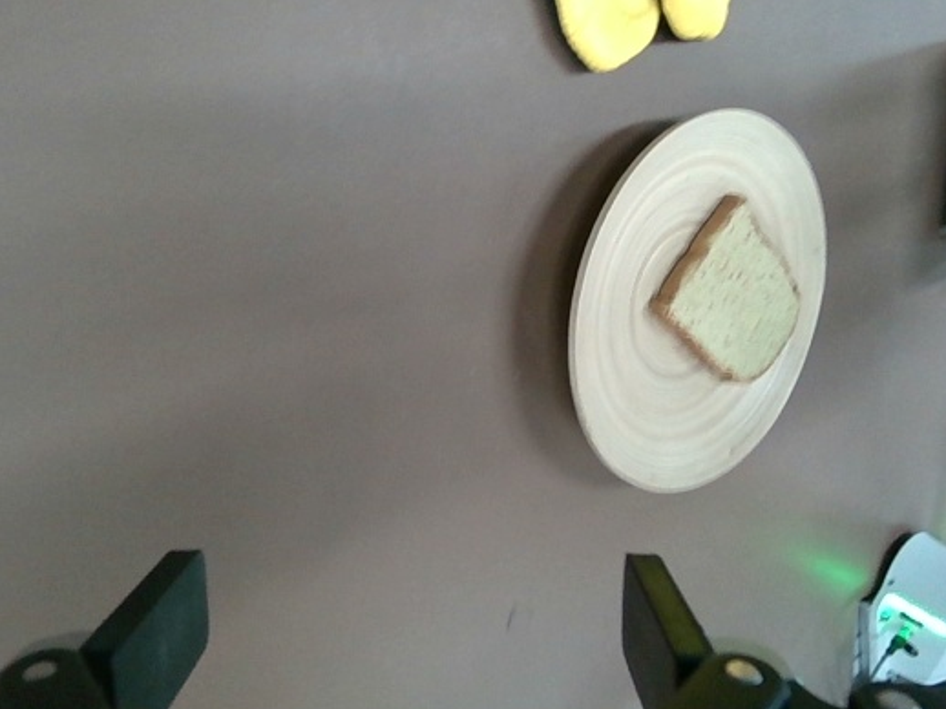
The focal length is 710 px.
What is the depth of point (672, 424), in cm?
58.5
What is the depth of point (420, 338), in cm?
45.1
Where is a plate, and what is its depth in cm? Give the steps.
Pixel: (669, 428)
Endpoints: (643, 486), (750, 112)
Size in pixels = √((750 − 643)² + (486 − 112)²) = 389 px
Actual size ≈ 30.4 cm
Distance = focal length × actual size / size in pixels = 710 × 30.4 / 389 = 55.5 cm
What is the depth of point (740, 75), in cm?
57.8
